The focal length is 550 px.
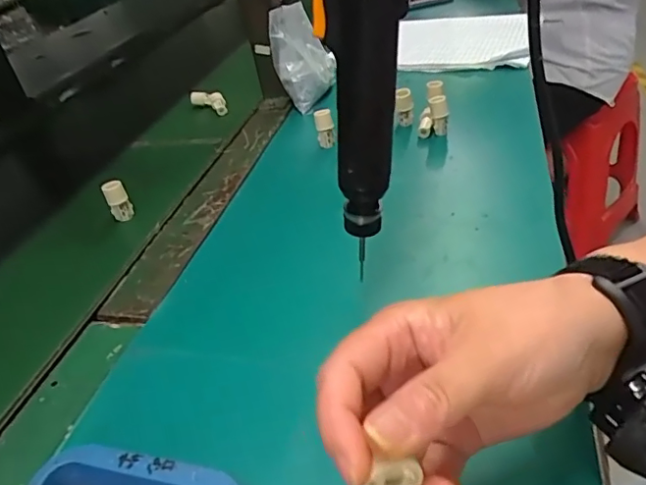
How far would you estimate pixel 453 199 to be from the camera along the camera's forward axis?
49.7 centimetres

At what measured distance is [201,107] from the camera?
0.778 meters

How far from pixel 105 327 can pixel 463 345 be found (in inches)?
12.11

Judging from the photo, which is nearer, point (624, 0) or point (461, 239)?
point (461, 239)

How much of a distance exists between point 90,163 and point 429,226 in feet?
1.895

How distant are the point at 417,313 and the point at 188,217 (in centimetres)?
34.9

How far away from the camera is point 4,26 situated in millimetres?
2150

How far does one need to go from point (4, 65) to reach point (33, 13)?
172.7 centimetres

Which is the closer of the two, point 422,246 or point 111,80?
point 422,246

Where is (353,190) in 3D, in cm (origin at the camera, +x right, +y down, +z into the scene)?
(1.9, -3.1, 33.2)

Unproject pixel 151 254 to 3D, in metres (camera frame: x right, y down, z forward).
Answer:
(-0.150, 0.011, 0.480)

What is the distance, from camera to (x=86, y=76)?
101.3 centimetres

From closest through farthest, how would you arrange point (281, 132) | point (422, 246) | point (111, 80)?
point (422, 246) < point (281, 132) < point (111, 80)

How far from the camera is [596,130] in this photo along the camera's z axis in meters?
1.284

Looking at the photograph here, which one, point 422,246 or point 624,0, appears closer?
point 422,246

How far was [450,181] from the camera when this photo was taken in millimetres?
530

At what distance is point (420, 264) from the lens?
438 mm

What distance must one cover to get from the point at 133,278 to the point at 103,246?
171 mm

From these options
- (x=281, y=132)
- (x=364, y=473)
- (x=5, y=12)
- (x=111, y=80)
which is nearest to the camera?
(x=364, y=473)

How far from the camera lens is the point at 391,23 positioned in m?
0.285

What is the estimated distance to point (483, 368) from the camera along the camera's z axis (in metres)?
0.195

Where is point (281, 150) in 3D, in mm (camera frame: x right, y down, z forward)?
(-47, -104, 623)

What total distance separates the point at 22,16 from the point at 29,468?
2.354 metres
